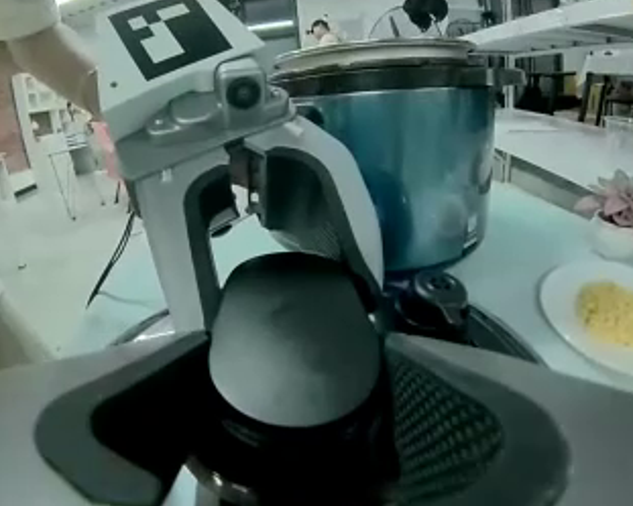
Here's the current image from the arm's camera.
Of the pair point (530, 279) and the knob at (292, 338), the one farther out is point (530, 279).
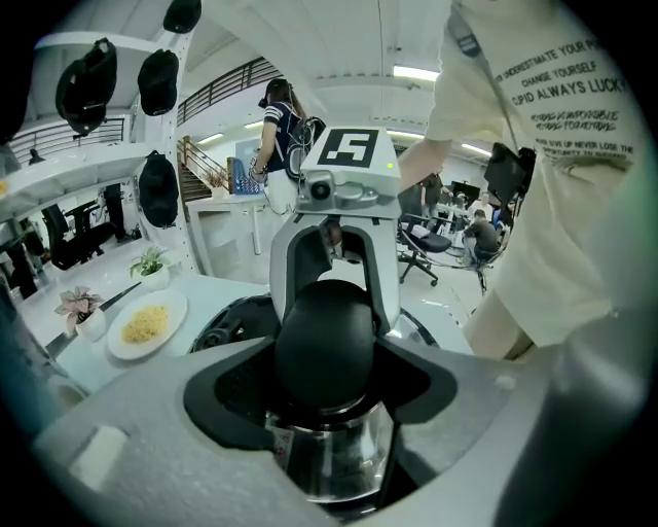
Of the pair point (213, 292) and the knob at (325, 344), the one farther out is point (213, 292).
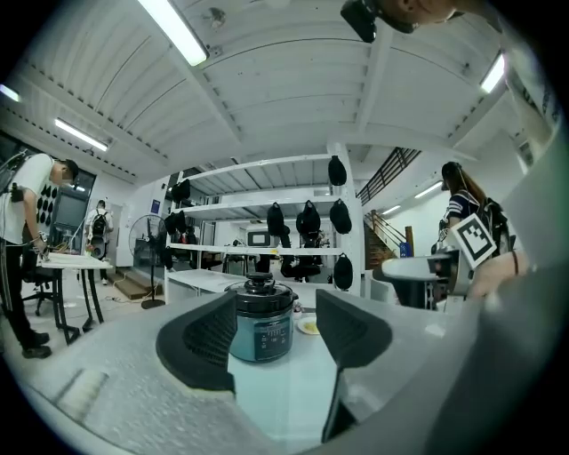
Of the pair point (336, 274) and the cooker at (263, 328), the one farther out is point (336, 274).
